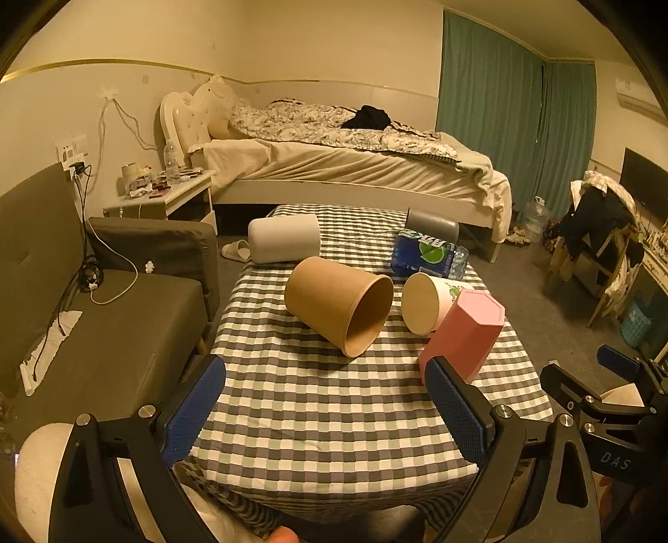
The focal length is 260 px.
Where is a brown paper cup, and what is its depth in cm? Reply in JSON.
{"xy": [344, 302], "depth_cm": 21.8}
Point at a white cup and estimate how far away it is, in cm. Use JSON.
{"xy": [428, 296], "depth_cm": 26.4}
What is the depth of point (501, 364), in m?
0.250
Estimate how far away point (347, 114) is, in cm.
161.7
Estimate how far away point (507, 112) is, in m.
1.962
